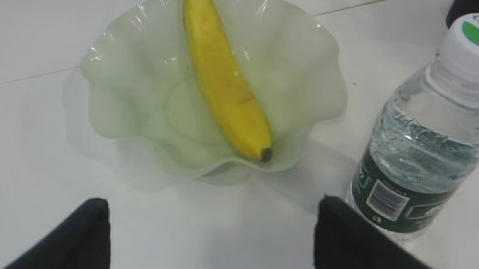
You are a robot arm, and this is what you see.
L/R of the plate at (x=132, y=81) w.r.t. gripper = left
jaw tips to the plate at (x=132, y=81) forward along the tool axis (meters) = 0.29
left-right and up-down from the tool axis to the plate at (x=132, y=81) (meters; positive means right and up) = (-0.07, -0.05)
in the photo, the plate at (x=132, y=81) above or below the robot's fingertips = above
